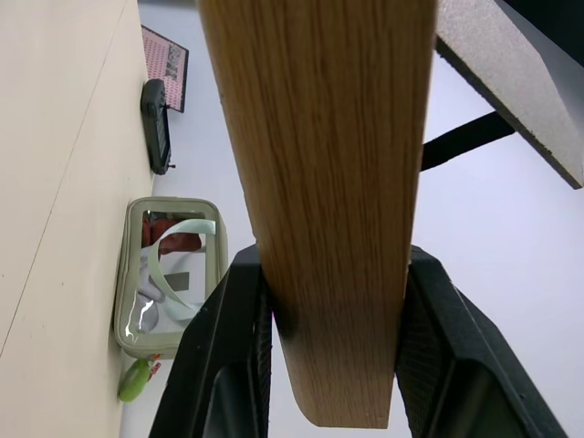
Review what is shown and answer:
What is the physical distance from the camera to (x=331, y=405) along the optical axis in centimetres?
9.7

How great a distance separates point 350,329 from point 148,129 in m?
0.63

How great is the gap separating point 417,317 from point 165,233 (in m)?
0.50

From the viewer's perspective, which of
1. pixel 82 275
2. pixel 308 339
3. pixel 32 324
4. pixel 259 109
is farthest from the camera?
pixel 82 275

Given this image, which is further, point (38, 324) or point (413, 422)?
point (38, 324)

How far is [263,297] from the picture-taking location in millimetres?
72

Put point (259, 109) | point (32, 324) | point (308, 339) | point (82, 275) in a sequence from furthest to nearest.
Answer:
point (82, 275) > point (32, 324) > point (308, 339) > point (259, 109)

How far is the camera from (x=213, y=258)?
54.3 centimetres

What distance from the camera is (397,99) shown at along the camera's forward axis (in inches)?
2.02

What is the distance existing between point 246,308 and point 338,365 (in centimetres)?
3.3

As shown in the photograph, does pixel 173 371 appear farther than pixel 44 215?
No

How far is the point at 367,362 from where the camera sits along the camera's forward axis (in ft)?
0.27

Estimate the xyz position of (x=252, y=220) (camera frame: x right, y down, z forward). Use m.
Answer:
(-0.006, 0.000, 0.065)

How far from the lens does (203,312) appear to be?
0.07 m

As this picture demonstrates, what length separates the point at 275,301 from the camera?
0.247 feet

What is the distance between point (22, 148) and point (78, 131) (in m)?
0.11

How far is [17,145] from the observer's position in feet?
0.78

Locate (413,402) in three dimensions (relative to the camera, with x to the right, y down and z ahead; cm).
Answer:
(2.5, 3.7, 7.0)

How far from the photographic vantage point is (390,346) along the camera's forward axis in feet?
0.26

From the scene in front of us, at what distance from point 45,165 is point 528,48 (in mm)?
318

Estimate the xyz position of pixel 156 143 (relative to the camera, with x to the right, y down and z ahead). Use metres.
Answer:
(-0.237, -0.137, 0.643)

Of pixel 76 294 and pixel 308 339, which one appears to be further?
pixel 76 294

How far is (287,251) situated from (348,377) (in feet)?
0.14
